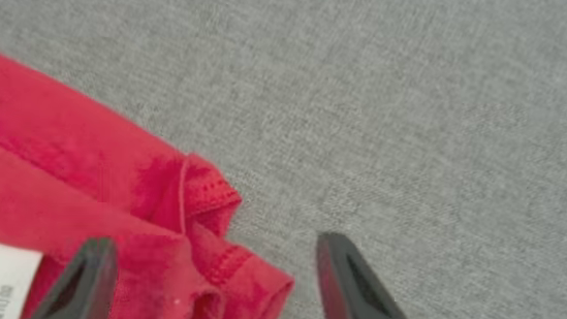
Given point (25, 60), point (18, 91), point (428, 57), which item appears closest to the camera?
point (18, 91)

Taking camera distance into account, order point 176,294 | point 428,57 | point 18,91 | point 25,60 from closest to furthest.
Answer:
1. point 176,294
2. point 18,91
3. point 25,60
4. point 428,57

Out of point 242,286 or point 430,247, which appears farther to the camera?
point 430,247

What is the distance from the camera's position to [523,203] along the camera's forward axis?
0.577 feet

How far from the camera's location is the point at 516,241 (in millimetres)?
172

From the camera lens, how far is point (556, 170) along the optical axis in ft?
0.596

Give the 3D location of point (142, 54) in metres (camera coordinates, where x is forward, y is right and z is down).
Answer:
(0.166, -0.046, -0.035)

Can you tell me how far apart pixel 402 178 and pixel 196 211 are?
0.223ft

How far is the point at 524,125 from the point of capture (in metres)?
0.184

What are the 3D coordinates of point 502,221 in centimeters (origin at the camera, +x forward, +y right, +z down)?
(17.3, 6.8, 2.0)

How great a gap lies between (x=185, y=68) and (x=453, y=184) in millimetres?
94

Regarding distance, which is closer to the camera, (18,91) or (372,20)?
(18,91)

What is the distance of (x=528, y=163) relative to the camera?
180mm

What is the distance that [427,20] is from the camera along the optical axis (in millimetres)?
190

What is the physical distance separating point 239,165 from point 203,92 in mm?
27

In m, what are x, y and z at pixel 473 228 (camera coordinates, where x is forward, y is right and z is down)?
(0.170, 0.059, 0.022)

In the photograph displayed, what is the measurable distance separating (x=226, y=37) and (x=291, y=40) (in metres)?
0.022

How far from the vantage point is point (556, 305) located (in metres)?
0.168

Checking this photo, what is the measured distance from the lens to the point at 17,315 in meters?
0.107

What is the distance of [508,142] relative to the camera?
7.13 inches

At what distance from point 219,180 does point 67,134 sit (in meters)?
0.045

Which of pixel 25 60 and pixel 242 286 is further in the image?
pixel 25 60

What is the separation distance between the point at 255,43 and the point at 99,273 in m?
0.108
